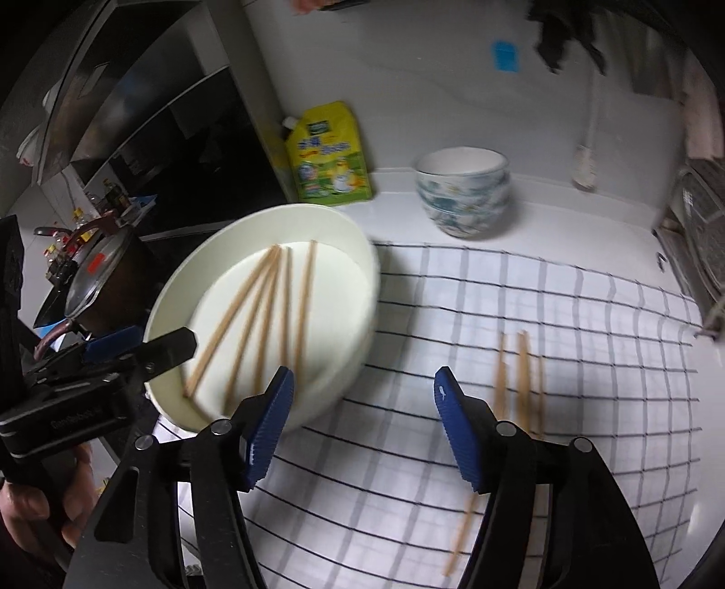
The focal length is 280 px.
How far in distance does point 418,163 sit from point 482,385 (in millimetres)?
267

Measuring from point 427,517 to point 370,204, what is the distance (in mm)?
432

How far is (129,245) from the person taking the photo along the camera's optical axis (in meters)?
0.294

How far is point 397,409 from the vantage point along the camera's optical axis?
240 millimetres

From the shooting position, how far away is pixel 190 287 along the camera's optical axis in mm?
336

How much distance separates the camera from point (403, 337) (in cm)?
28.1

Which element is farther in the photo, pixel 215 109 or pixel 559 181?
pixel 559 181

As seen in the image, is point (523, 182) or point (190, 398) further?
point (523, 182)

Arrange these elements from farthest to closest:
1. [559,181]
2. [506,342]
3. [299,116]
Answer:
[299,116] > [559,181] > [506,342]

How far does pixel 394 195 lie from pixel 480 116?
0.197 meters

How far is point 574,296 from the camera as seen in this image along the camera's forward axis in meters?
0.248

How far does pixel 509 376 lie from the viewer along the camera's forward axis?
0.760ft

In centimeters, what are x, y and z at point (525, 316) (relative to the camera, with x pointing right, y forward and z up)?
(17.2, 26.2, -0.8)

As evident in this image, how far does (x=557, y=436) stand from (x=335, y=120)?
19.43 inches

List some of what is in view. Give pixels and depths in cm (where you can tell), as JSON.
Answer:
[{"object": "checked cloth", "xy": [566, 317], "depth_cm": 24.7}, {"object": "plate", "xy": [357, 253]}, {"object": "loose chopsticks", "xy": [520, 380], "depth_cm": 22.5}]

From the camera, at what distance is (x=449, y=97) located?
289 millimetres

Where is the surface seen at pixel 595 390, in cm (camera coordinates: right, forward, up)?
(22.9, 19.6, -8.1)

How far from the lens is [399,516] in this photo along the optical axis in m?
0.183
